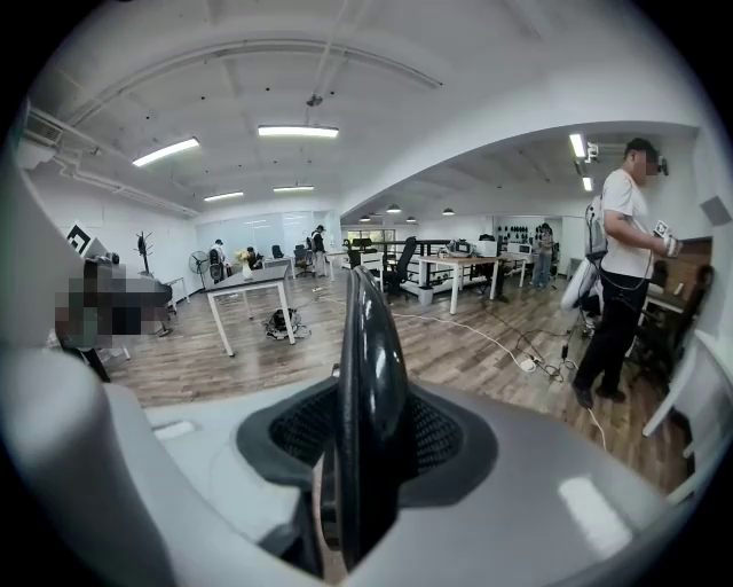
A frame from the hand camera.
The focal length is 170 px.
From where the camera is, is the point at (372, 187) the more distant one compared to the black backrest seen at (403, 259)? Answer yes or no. yes
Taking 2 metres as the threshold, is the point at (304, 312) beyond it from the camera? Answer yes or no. yes
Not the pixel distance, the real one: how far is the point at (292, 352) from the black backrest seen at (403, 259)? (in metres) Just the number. 2.335
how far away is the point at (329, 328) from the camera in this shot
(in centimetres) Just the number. 217.1
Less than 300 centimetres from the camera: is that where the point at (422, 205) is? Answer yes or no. no
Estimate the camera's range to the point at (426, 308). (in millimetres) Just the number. 2565
